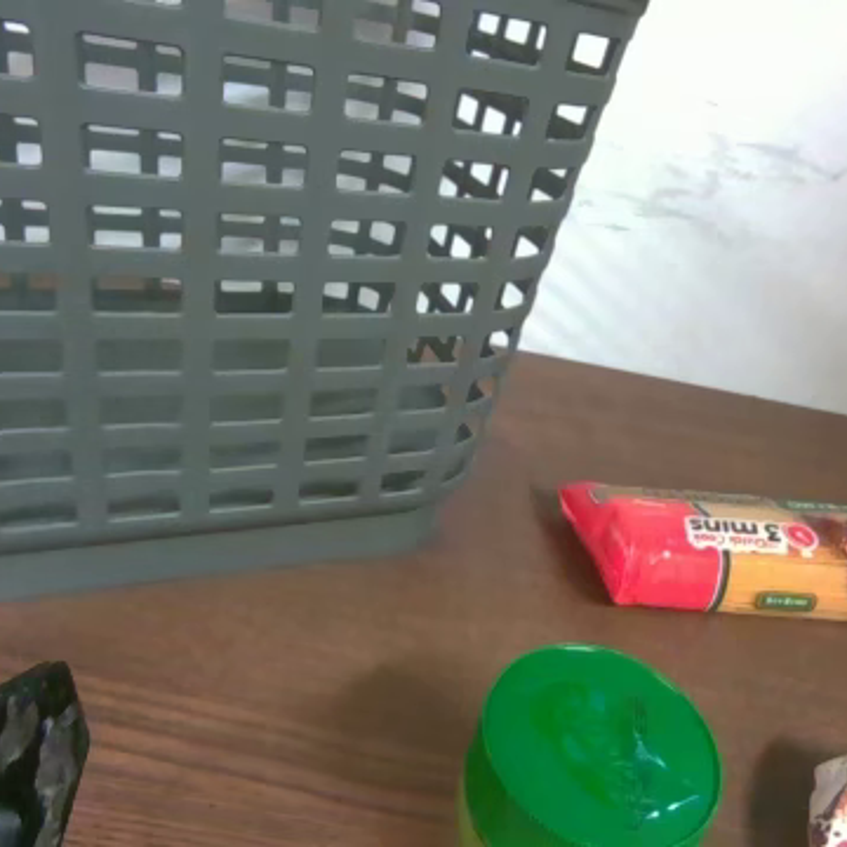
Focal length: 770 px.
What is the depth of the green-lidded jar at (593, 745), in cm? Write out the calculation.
Physical span ≈ 6.5 cm
Edges: (471, 745), (714, 745)
Span in the image = 714 − 471 = 243 px
Distance = focal length × physical span / span in the image = 770 × 6.5 / 243 = 20.6 cm
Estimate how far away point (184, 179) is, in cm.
22.2
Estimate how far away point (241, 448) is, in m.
0.306
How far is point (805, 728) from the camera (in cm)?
33.0
